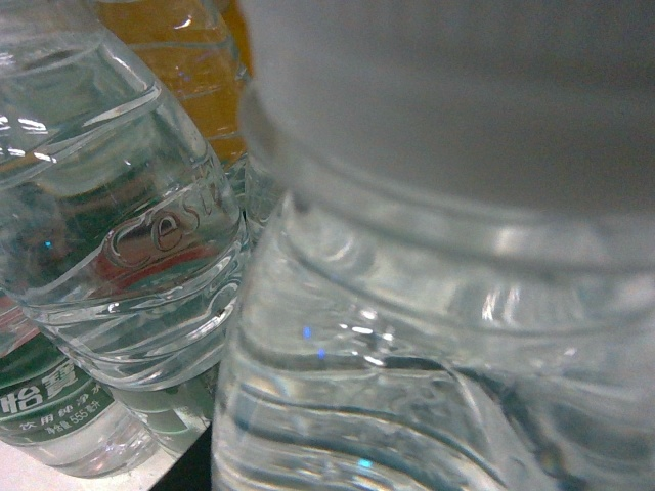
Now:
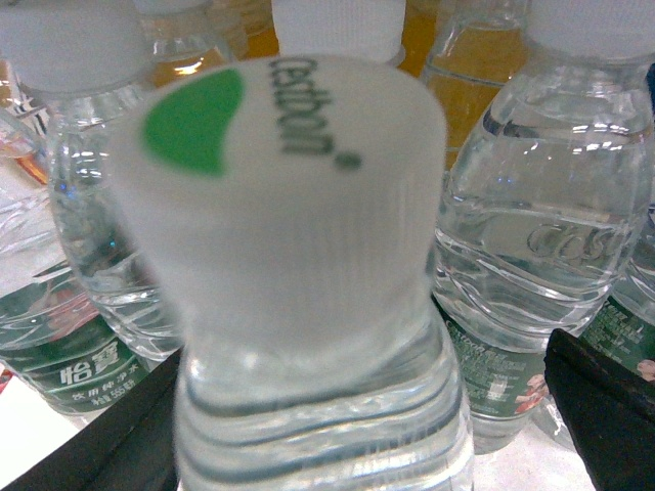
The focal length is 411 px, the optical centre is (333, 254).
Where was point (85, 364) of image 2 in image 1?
[33, 389]
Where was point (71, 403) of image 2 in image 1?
[21, 433]
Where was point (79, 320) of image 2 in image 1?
[18, 338]
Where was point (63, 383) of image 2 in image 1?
[6, 412]
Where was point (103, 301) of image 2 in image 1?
[38, 320]
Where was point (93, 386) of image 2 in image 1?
[46, 412]
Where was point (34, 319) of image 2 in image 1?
out of view
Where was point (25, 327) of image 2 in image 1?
out of view
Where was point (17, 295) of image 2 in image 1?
out of view
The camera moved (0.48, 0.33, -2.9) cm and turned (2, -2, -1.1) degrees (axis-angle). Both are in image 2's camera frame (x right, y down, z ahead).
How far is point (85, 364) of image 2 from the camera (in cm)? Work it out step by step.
Same point in image 1: (33, 389)
Lens distortion: small
Without the rotation = (33, 389) rotated by (-2, 2, 1.1) degrees = (49, 396)
Parallax in x = 49 − 85 = -36 px
Pixels from centre = 49 − 333 = -284 px
Depth = (focal length × move right − pixels from centre × move ahead) ÷ parallax = (411 × 0.48 − (-284) × (-2.9)) ÷ (-36) = (197.28 − 823.6) ÷ (-36) = -626.32 ÷ (-36) = 17.4 cm
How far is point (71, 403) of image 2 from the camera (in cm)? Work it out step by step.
Same point in image 1: (21, 433)
Lens distortion: small
Without the rotation = (21, 433) rotated by (-2, 2, 1.1) degrees = (35, 440)
Parallax in y = 440 − 403 = 37 px
Pixels from centre = 440 − 254 = 186 px
Depth = (focal length × move down − pixels from centre × move ahead) ÷ parallax = (411 × 0.33 − 186 × (-2.9)) ÷ 37 = (135.63 − (-539.4)) ÷ 37 = 675.03 ÷ 37 = 18.2 cm
